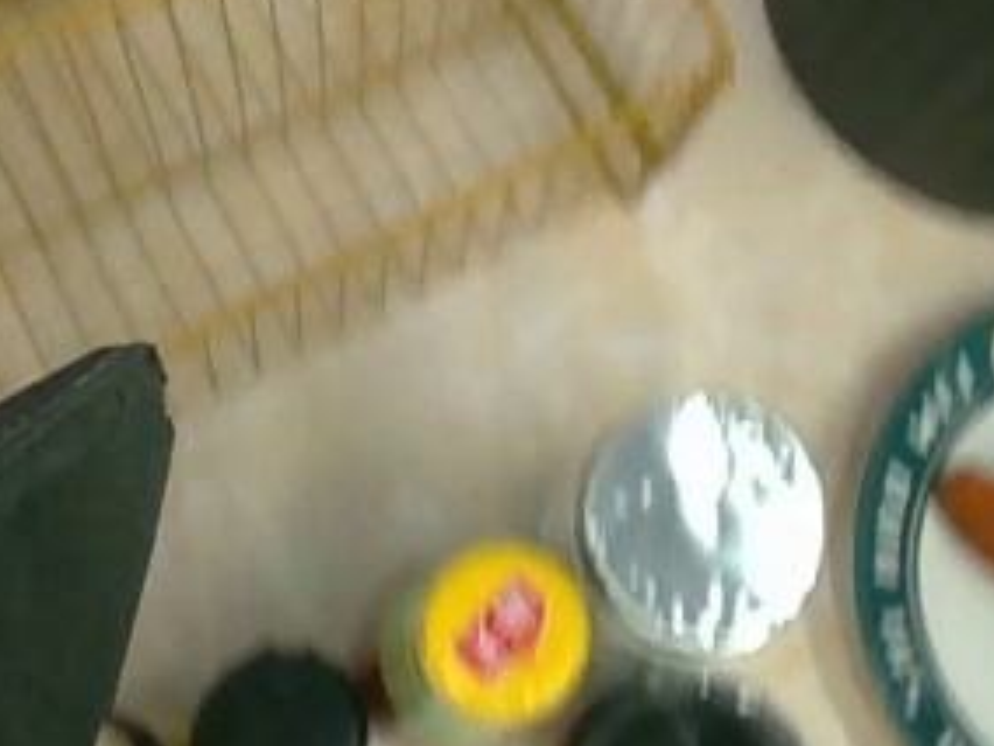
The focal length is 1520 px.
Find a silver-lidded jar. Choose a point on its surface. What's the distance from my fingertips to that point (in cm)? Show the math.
Where the fingertips would meet: pixel (587, 397), depth ≈ 14.9 cm
Silver-lidded jar: pixel (701, 481), depth ≈ 34.0 cm
Ahead = object depth - fingertip depth = 34.0 - 14.9 = 19.1 cm
Right of the fingertips ≈ 2.6 cm
Down from the fingertips ≈ 4.4 cm
Straight-line distance = sqrt(ahead^2 + right^2 + down^2) = sqrt(19.1^2 + 2.6^2 + 4.4^2) = 19.8 cm
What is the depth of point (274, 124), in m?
0.508
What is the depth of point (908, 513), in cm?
48.7
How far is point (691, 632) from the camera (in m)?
0.329
